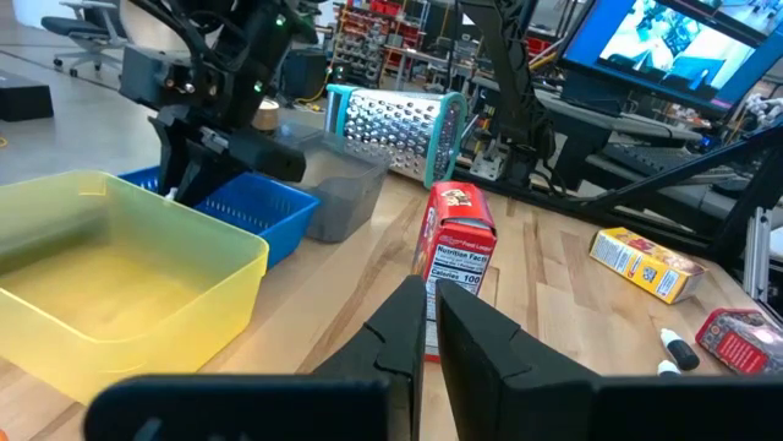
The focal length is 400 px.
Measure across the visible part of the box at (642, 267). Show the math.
True size: about 6.6 cm
Endpoints: (635, 283), (655, 243)
Apparent size = sqrt((655 - 635)^2 + (283 - 243)^2) = 45 px
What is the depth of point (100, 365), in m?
0.206
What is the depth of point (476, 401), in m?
0.072
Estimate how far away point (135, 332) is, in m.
0.292
